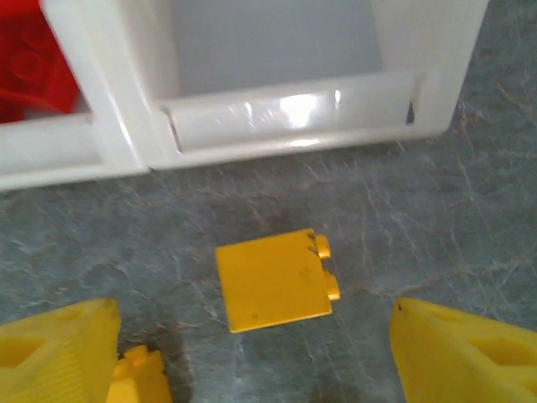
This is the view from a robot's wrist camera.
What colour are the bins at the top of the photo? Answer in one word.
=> White
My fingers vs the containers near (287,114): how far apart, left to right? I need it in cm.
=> right by 1.1
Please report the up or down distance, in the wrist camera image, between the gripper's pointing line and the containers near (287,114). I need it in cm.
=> up by 3.9
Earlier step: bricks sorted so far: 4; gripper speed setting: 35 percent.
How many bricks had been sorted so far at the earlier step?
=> 4 bricks
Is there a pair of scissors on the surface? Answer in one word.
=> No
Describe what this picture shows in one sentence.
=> A toy brick lies on its side between the gripper's fingers on a dark, veined surface, with open plastic bins behind it and another brick near the bottom edge.
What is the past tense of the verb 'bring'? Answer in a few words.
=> Brought
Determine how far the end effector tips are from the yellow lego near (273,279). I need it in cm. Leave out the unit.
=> 3.9
